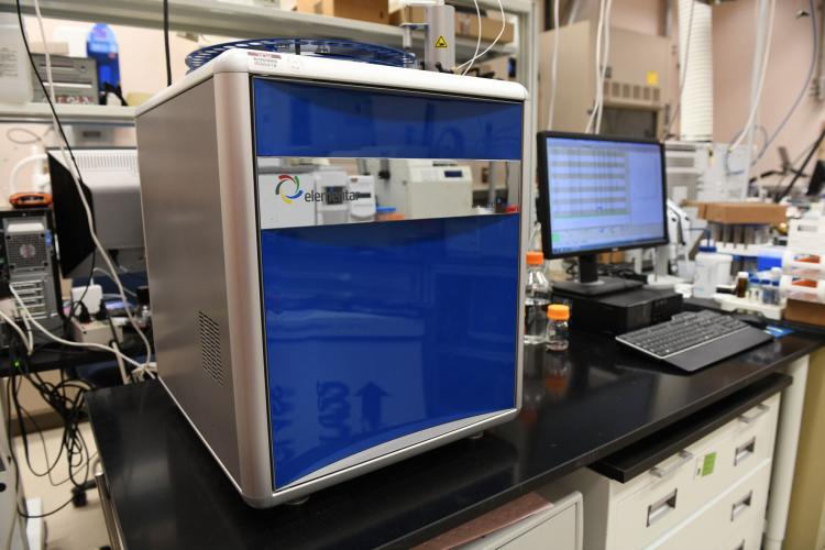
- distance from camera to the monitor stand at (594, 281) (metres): 1.967
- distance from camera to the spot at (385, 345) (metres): 1.127
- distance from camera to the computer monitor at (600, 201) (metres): 1.874
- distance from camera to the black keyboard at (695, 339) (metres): 1.740
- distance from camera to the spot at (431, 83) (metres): 1.092
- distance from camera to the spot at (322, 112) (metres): 1.019
